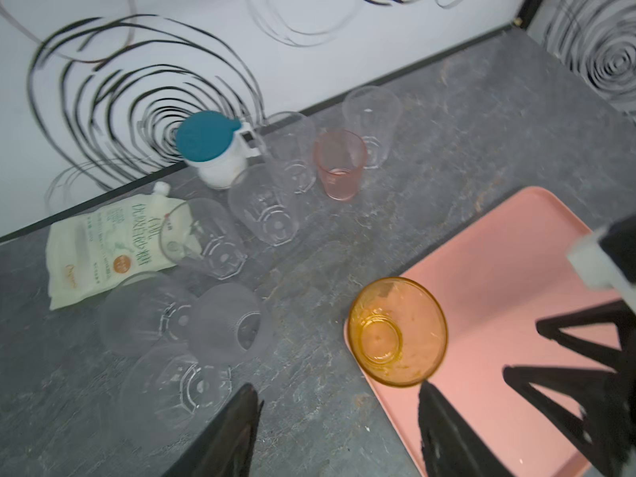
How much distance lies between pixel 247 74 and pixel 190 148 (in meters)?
0.163

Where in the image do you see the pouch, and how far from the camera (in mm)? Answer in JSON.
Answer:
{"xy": [117, 244], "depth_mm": 423}

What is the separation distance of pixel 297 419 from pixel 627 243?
0.341 meters

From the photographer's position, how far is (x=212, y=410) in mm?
339

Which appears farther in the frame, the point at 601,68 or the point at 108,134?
the point at 601,68

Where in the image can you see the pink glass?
(340, 165)

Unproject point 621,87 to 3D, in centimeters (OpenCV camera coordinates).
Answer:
(58.8, -27.4, 47.3)

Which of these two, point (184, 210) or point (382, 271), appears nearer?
point (382, 271)

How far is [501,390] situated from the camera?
30.5cm

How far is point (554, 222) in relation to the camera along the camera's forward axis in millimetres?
377

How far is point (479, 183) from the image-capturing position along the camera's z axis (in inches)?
16.49

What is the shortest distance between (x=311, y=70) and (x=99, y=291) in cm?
47.5

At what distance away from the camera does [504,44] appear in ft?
1.755

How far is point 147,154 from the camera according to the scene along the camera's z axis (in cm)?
49.5

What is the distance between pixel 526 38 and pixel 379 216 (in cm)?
51.5

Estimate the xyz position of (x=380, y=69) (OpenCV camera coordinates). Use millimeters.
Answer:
(131, -324, 546)

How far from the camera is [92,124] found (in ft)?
1.417

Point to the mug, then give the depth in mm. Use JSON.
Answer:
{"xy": [216, 152], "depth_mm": 393}

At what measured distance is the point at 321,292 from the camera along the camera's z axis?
38.0 centimetres

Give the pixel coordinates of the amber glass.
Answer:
(398,332)

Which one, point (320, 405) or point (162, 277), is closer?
point (320, 405)
